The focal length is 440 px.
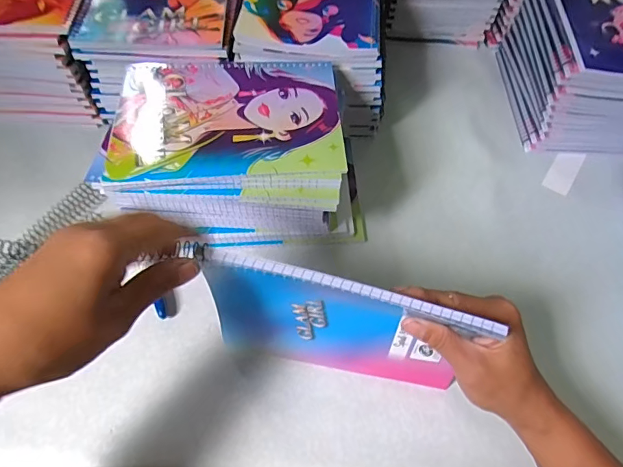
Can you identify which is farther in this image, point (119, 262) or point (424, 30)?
point (424, 30)

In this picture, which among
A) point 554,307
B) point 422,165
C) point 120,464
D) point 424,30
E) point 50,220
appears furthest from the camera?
point 424,30

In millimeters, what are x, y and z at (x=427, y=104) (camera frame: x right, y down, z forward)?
(153, -170, 571)

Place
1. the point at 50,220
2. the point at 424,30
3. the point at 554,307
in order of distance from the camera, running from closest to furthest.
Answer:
the point at 554,307 → the point at 50,220 → the point at 424,30

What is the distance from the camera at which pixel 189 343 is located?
39.8 centimetres

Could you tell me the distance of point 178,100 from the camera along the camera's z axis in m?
0.407

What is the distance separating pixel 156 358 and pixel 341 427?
0.170m

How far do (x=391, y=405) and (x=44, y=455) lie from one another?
27.5 cm

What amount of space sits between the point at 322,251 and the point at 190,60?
0.231 metres

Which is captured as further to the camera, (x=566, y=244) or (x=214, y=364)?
(x=566, y=244)

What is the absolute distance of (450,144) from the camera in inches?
21.20

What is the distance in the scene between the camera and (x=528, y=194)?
0.494 m

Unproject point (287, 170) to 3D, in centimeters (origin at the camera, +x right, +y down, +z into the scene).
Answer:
(-2.0, -5.2, 36.4)

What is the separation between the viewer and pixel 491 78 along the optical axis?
0.604 m

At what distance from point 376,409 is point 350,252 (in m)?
0.155

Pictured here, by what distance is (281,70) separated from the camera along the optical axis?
0.434 metres

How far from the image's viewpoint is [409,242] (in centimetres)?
45.8

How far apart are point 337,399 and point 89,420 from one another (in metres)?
0.201

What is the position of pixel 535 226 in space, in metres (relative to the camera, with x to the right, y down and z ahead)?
(0.244, -0.007, 0.467)

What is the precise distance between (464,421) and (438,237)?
184 millimetres

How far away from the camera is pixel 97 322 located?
225mm

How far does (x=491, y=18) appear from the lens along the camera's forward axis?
616mm

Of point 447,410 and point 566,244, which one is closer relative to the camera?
point 447,410
